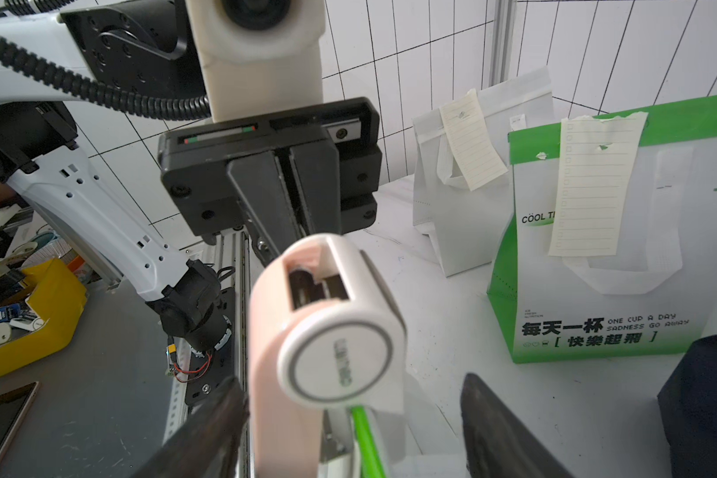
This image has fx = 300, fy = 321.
The true width of the lined receipt seen at (x=599, y=144) is 7 centimetres.
